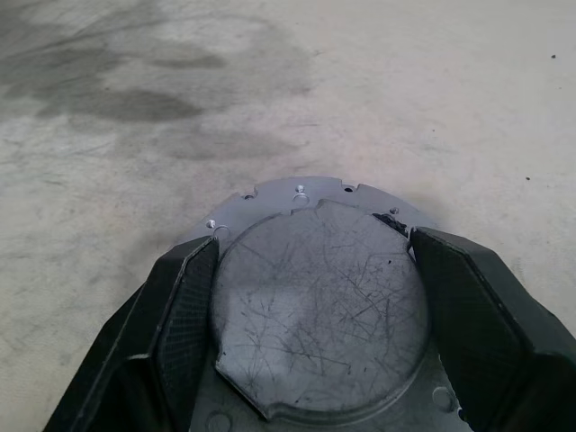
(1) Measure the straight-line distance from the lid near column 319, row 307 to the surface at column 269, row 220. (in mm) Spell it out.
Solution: thirty-two millimetres
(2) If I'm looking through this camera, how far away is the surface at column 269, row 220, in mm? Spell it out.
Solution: one hundred eight millimetres
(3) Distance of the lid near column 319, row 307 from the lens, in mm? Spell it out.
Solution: eighty-eight millimetres
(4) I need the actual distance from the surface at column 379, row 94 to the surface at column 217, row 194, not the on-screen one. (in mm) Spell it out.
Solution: one hundred twelve millimetres
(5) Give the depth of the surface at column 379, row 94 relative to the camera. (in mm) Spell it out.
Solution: two hundred three millimetres
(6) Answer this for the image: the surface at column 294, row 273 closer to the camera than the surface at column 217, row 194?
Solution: yep
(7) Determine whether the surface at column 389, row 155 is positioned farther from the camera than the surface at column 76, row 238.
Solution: yep
